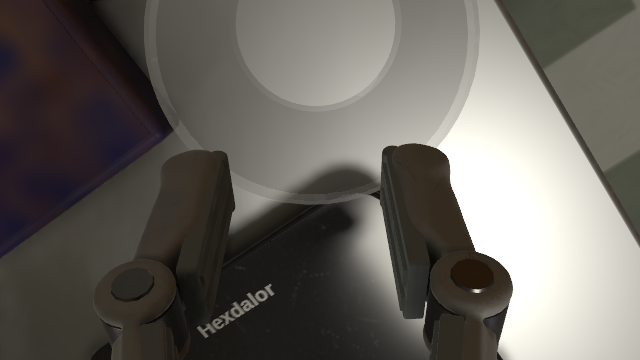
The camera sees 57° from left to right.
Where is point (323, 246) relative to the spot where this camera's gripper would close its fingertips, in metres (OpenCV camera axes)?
(0.004, 0.023, 0.137)

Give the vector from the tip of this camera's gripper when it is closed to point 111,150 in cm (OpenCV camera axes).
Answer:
(-7.9, -1.7, 11.2)

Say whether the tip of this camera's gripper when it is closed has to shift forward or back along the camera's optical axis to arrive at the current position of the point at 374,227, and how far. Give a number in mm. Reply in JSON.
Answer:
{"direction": "forward", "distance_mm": 135}

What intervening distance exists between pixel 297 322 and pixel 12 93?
0.151m

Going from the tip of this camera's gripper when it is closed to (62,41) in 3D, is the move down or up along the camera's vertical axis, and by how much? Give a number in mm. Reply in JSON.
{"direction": "up", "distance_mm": 57}

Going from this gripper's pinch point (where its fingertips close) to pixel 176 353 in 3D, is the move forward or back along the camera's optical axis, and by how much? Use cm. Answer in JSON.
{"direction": "back", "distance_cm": 2.8}

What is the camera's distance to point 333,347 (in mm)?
273

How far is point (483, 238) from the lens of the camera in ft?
0.904

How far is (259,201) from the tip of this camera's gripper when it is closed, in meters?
0.152

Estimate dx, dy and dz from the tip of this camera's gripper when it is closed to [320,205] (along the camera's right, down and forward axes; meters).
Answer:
(0.003, 0.005, 0.132)

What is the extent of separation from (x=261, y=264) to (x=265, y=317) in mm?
26

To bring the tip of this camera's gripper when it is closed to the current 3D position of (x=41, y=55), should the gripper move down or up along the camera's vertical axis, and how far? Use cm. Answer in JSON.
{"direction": "up", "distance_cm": 5.2}

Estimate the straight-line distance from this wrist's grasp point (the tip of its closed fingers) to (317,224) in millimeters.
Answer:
135

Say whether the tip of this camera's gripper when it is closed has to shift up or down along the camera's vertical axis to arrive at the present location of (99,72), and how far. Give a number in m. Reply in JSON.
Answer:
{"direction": "up", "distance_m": 0.046}

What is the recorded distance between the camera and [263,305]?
26.6 centimetres

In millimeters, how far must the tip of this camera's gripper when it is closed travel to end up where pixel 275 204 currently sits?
152

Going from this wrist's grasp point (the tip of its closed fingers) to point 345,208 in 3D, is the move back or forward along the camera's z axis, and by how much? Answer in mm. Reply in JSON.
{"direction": "forward", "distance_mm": 132}

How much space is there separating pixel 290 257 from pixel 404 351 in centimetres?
7.0

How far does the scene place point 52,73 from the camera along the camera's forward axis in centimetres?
22.3

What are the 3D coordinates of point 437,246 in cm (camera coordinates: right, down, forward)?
(2.0, 1.1, 10.0)
